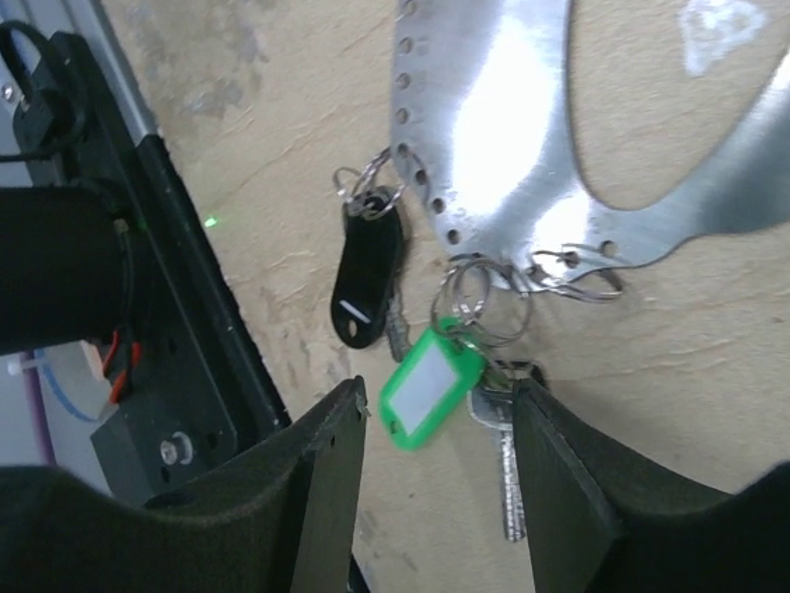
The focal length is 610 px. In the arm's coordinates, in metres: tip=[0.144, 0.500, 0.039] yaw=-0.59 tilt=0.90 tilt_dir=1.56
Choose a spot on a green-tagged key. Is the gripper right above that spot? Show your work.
Green-tagged key: at (427, 393)
Going straight down, the gripper lands at: (484, 355)
Gap right in the image: about -0.017 m
Gap up in the image: about -0.014 m
Image right, in the arm's axes = (cos(yaw), sin(yaw)) = (cos(-0.59), sin(-0.59)) = (0.831, -0.556)
Image up, in the arm's axes = (-sin(yaw), cos(yaw)) = (0.556, 0.831)
Move = gap right * image right + gap up * image up = -0.017 * (0.831, -0.556) + (-0.014) * (0.556, 0.831) = (-0.022, -0.002) m
Target = tip + move = (0.144, 0.500) + (-0.022, -0.002) = (0.122, 0.498) m
Distance to move = sqrt((-0.022)^2 + (-0.002)^2) = 0.022 m
Lined up (within 0.02 m)? 0.022 >= 0.02, so no
